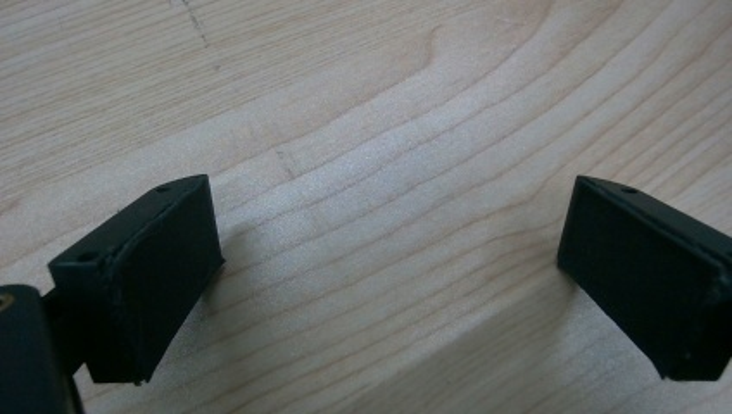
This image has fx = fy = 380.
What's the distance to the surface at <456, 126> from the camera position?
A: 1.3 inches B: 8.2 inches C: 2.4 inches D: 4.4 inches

D

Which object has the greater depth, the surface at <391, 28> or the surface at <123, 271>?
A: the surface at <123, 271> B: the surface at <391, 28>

B

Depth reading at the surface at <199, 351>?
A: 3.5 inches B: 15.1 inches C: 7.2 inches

A

